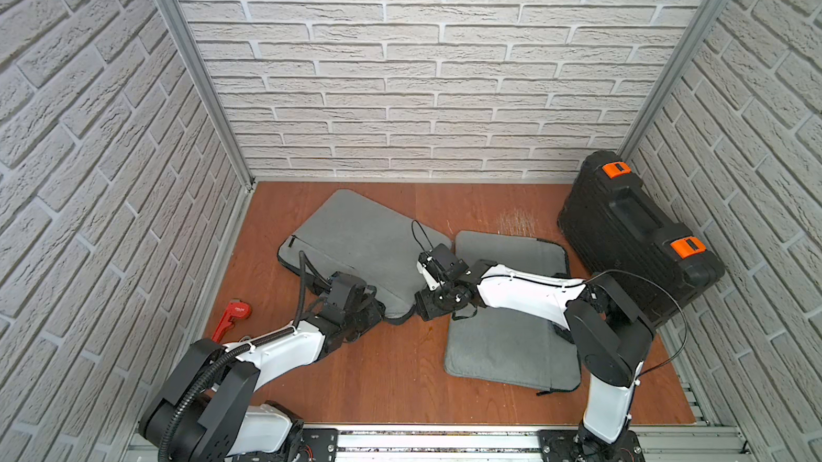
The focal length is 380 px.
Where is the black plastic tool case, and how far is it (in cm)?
(612, 225), 87.7 cm
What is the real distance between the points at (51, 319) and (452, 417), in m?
0.723
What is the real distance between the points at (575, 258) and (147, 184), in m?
1.048
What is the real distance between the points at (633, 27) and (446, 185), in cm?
62.9
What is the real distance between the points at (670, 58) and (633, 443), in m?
0.894
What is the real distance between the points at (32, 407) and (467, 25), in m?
1.059
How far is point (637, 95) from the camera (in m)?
1.039
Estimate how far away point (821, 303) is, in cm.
61.8
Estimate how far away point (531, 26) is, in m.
0.894
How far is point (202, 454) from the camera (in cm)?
41.1
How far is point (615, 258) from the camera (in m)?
0.887
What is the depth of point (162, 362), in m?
0.855
